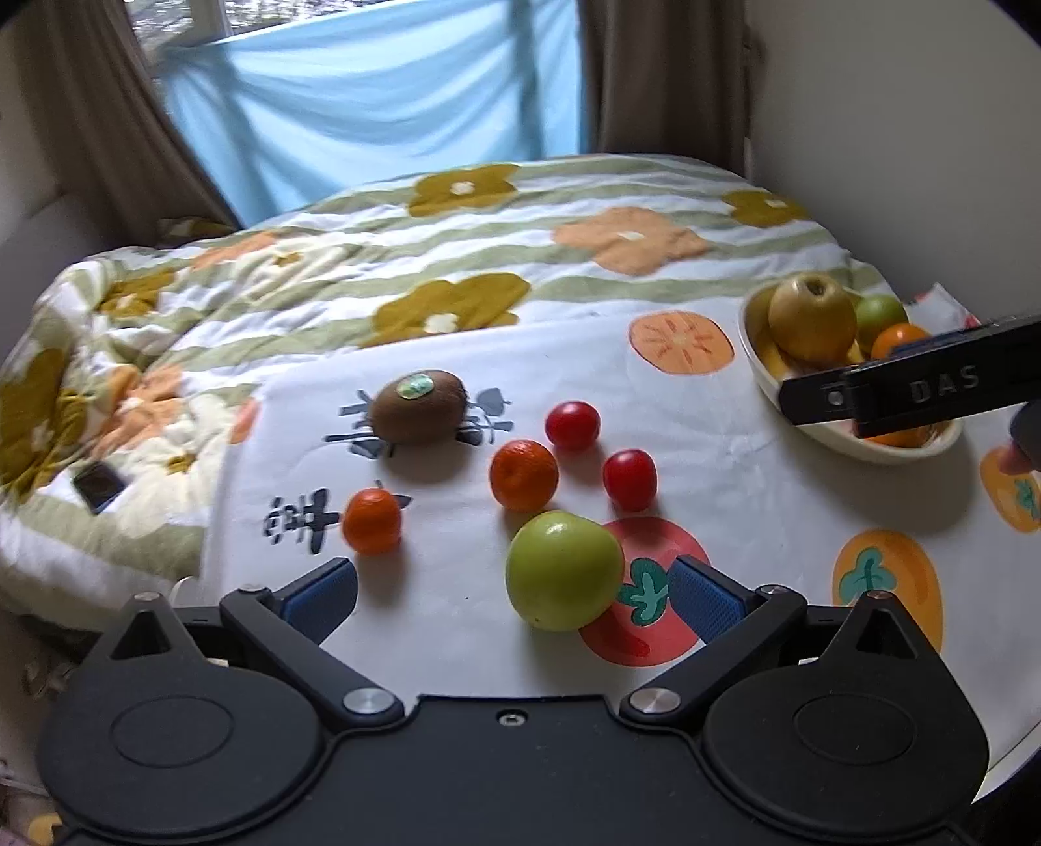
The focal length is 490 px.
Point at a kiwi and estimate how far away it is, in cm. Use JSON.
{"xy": [421, 407], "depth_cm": 29.6}
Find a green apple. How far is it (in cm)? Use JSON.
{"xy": [565, 565], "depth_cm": 20.3}
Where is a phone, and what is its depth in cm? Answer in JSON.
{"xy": [95, 483], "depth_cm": 58.5}
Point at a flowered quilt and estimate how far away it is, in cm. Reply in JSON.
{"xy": [138, 362], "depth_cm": 77.3}
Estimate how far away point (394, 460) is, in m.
0.310
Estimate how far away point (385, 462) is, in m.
0.310
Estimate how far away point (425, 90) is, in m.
1.185
